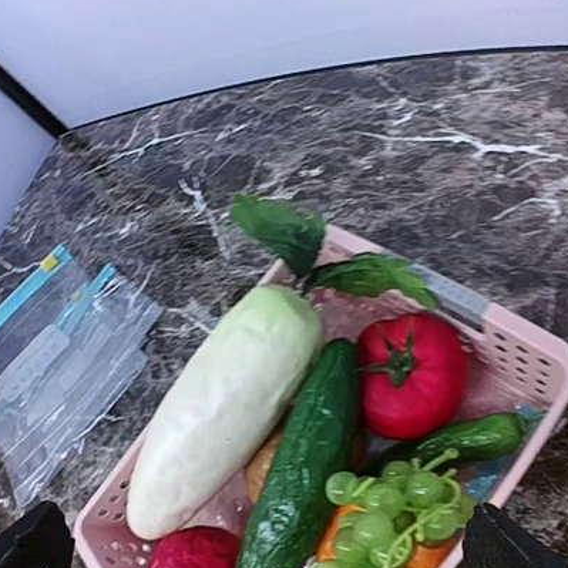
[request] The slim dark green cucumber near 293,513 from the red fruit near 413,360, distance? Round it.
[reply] 4 inches.
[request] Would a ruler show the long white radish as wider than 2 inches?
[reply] Yes.
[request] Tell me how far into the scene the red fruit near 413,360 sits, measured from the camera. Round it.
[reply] 11 inches.
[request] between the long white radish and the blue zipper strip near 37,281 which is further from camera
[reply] The blue zipper strip.
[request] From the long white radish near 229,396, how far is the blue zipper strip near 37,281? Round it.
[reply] 10 inches.
